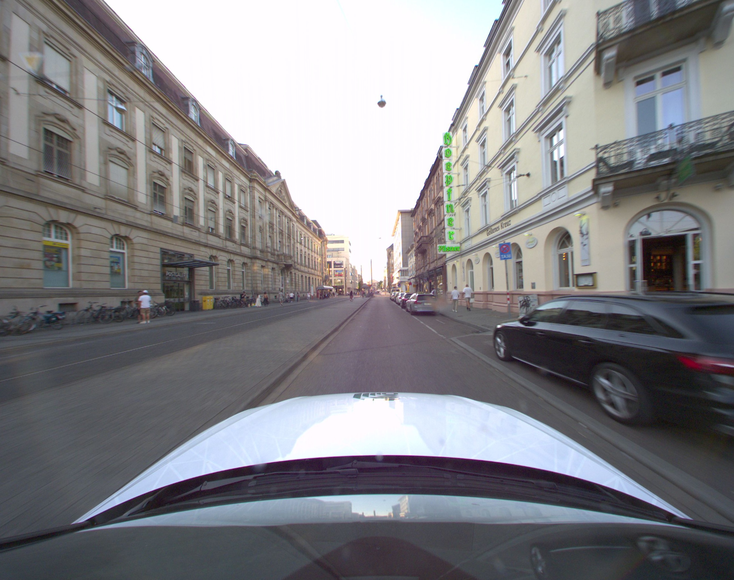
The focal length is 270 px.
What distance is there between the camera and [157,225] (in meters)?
21.1

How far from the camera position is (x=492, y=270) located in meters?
18.9

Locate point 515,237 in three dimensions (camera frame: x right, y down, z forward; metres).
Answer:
(7.52, -2.64, 14.44)

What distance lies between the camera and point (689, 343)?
8.26ft

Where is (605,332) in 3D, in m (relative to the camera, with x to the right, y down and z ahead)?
(2.84, 0.52, 3.34)

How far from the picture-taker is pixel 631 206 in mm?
8547

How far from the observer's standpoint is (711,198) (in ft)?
24.8

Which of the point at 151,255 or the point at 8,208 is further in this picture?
the point at 151,255

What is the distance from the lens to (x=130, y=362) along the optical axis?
243 inches

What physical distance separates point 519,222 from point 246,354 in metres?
13.7

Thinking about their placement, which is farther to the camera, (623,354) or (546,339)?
(546,339)

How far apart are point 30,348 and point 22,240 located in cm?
904

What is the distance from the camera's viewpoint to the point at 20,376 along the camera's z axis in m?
5.30

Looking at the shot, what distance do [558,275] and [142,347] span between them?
1543 cm

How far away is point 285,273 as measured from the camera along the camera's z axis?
157 feet

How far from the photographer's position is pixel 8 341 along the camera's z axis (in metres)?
9.85

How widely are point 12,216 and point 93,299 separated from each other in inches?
201

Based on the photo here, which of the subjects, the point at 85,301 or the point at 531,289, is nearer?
the point at 531,289

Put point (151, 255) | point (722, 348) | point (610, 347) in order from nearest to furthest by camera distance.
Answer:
1. point (722, 348)
2. point (610, 347)
3. point (151, 255)

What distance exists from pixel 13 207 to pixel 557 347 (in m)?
21.8

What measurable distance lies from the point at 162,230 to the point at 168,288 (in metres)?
7.22

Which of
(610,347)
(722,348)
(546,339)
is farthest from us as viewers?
(546,339)

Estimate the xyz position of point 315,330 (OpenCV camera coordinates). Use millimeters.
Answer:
(-2091, 1515, 10035)
